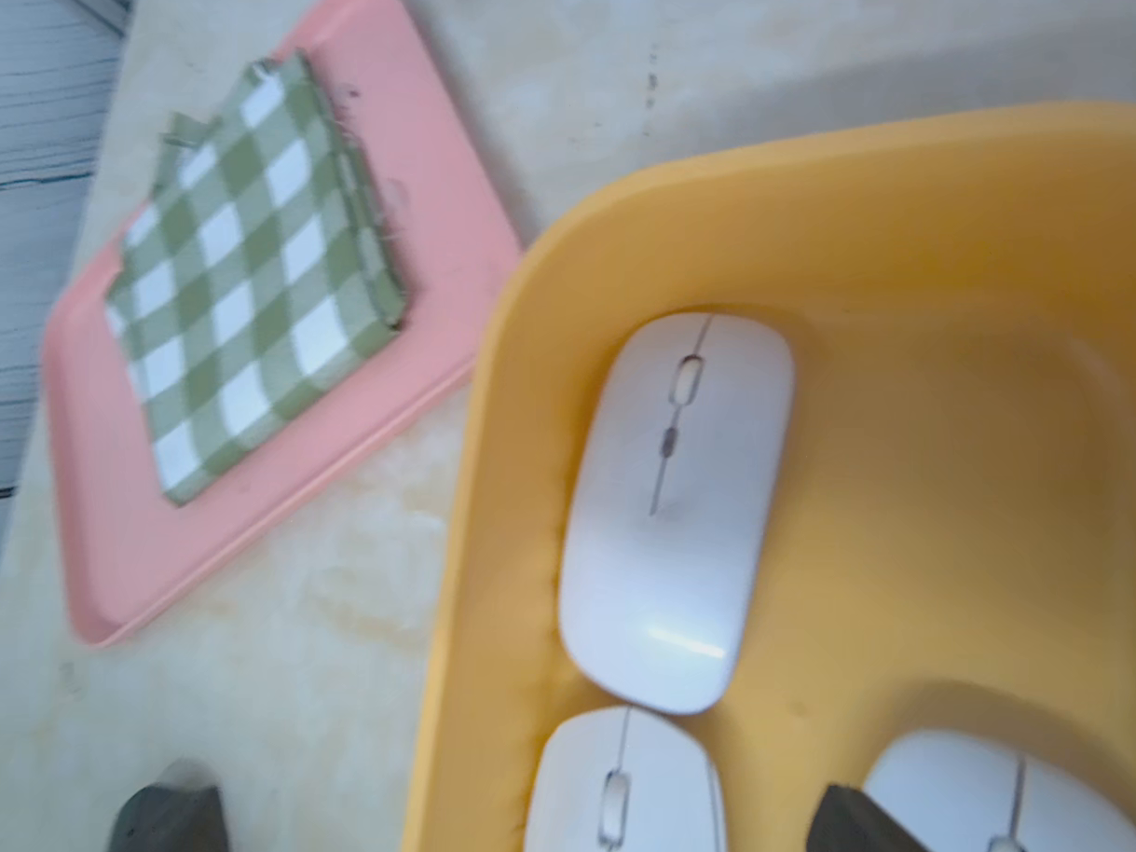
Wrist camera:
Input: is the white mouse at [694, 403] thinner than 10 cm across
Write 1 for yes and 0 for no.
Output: 1
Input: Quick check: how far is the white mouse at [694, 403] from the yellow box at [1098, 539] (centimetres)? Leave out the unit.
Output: 9.6
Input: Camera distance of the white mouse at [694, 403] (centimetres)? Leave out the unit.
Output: 17.4
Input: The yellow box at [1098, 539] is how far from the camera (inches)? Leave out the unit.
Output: 5.7
